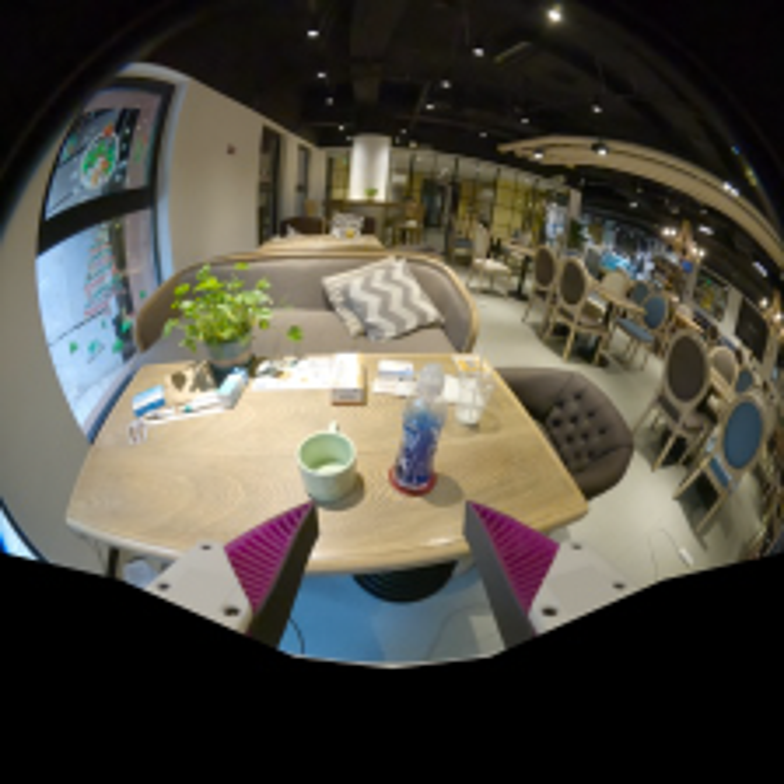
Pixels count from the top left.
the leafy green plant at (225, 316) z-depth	25.7 in
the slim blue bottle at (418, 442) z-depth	18.3 in
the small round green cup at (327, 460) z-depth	21.9 in
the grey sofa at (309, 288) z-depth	65.3 in
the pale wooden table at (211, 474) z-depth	19.8 in
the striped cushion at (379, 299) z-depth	59.0 in
